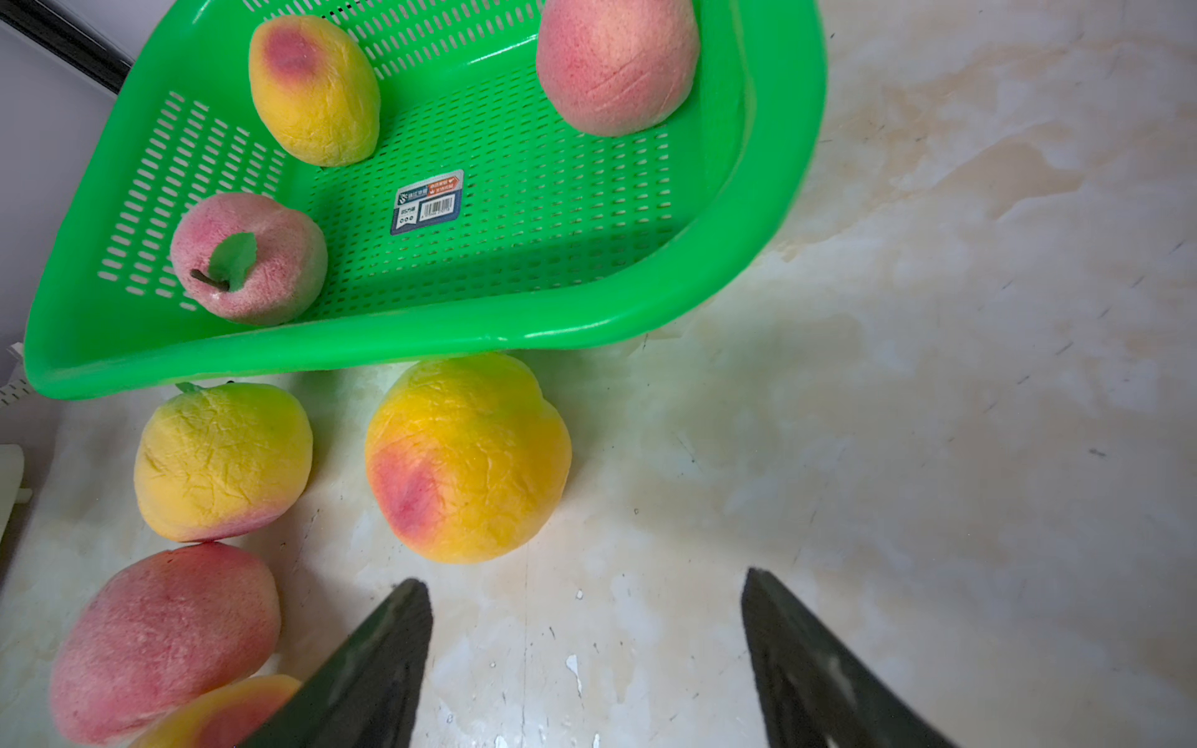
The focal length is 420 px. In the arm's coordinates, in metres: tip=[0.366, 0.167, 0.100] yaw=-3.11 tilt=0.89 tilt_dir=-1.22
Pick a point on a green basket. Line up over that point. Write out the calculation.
Green basket: pixel (600, 232)
Going straight down, the gripper lands at: (663, 573)
Error right in the image ≈ -0.022 m
Error up in the image ≈ 0.155 m
Image right, in the arm's axes = (cos(yaw), sin(yaw)) = (cos(-3.11), sin(-3.11)) = (-1.000, -0.032)
Image up, in the arm's axes = (-sin(yaw), cos(yaw)) = (0.032, -1.000)
Move = error right × image right + error up × image up = -0.022 × (-1.000, -0.032) + 0.155 × (0.032, -1.000) = (0.027, -0.154) m
Target = tip + move = (0.366, 0.167) + (0.027, -0.154) = (0.393, 0.013) m
Distance to move = √(0.027² + (-0.154)²) = 0.156 m
Already lined up (within 0.02 m)? 0.156 ≥ 0.02, so no
